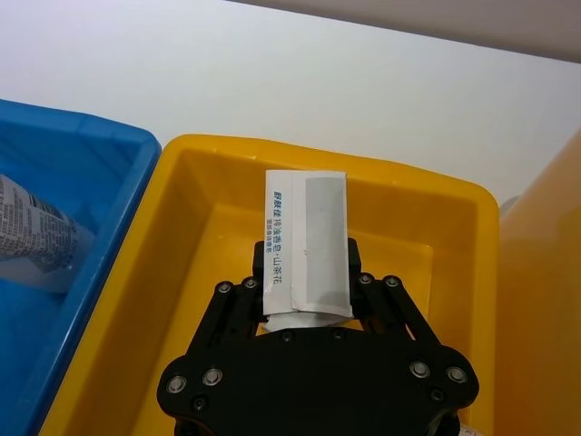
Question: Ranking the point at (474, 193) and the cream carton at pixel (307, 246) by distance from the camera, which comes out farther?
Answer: point at (474, 193)

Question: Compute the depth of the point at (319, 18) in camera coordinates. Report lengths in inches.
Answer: 13.8

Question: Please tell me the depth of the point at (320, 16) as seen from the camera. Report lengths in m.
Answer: 0.378

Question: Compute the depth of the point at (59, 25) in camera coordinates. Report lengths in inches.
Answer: 13.9

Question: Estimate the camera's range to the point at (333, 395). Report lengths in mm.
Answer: 106

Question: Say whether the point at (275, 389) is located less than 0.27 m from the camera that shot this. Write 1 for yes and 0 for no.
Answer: 1

